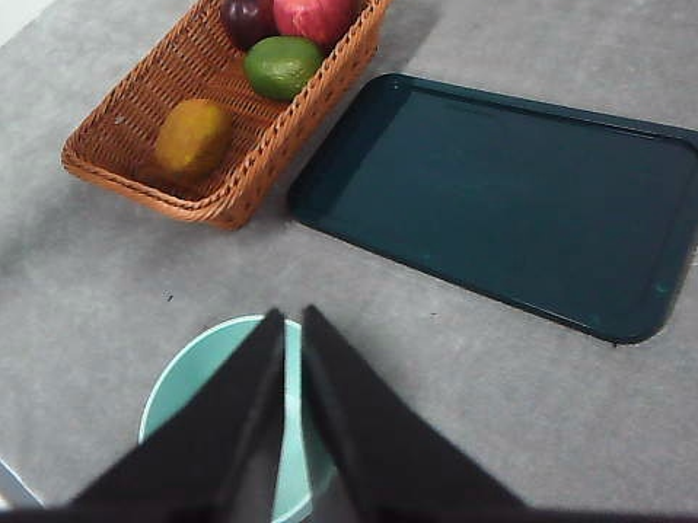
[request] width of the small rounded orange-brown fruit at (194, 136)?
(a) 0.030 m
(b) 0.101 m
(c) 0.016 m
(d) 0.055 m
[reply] (d)
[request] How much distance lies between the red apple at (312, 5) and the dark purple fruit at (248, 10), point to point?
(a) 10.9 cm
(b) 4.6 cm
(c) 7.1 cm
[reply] (c)
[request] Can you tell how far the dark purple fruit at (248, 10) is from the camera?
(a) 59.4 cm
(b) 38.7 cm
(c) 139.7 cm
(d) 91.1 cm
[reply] (a)
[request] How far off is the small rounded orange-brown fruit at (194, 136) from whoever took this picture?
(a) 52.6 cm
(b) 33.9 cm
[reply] (a)
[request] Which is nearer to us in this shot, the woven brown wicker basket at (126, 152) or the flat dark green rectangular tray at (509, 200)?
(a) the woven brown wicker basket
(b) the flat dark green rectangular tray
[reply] (b)
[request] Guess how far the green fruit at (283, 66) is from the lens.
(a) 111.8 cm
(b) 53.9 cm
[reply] (b)
